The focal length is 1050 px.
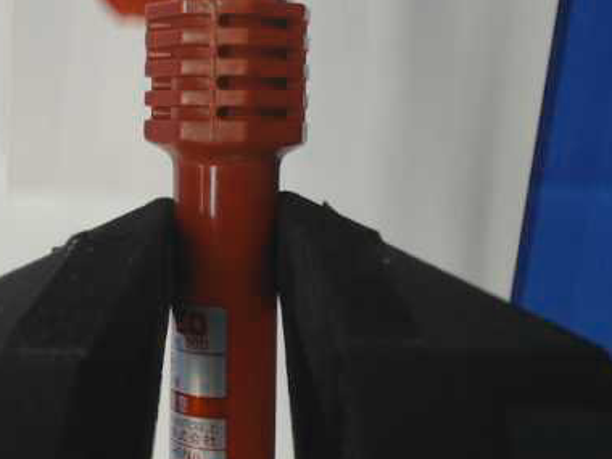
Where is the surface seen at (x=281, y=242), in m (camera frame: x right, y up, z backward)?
(-0.004, -0.002, -0.154)

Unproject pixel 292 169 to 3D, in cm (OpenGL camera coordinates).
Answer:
(-0.4, 1.6, -27.8)

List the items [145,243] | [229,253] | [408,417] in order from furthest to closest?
[229,253] → [145,243] → [408,417]

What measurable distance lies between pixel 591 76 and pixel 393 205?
0.066 metres

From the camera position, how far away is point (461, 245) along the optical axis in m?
0.299

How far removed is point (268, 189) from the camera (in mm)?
156

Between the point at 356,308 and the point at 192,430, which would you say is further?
the point at 192,430

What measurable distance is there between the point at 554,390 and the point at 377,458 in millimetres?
17

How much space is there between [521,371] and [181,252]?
80 millimetres

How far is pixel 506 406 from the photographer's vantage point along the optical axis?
0.082 metres

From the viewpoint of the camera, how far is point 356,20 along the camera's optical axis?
0.269 meters

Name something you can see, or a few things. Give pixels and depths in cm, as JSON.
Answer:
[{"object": "handle", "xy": [223, 266], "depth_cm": 15.5}]

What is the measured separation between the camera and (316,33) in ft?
0.877

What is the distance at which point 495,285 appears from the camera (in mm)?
306

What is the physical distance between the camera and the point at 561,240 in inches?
12.22

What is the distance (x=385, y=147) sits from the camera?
0.928ft

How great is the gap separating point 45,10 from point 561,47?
0.457 feet
